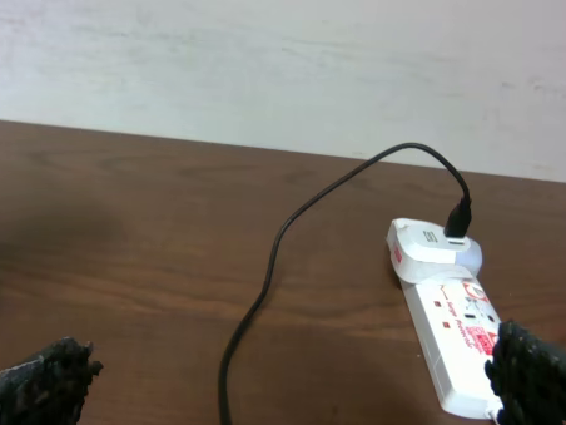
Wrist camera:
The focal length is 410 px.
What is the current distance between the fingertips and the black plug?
325 millimeters
